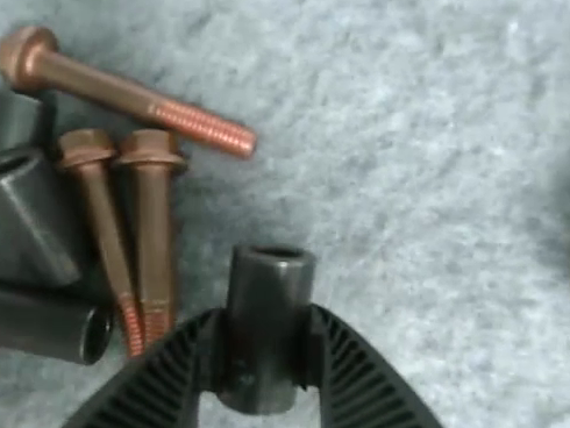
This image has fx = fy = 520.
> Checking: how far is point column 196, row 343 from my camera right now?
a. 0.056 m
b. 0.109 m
b.
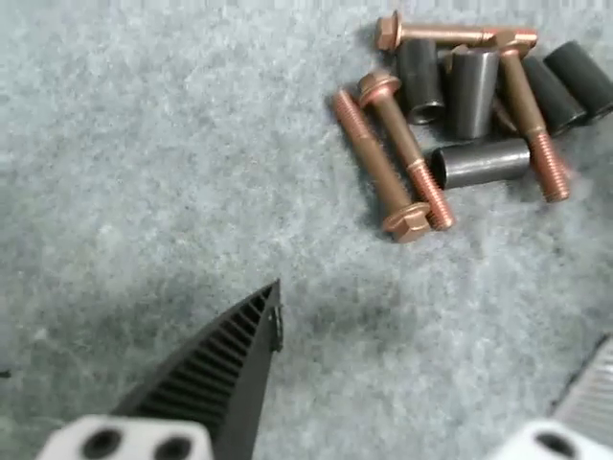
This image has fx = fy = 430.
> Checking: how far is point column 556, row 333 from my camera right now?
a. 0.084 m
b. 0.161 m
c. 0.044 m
b.
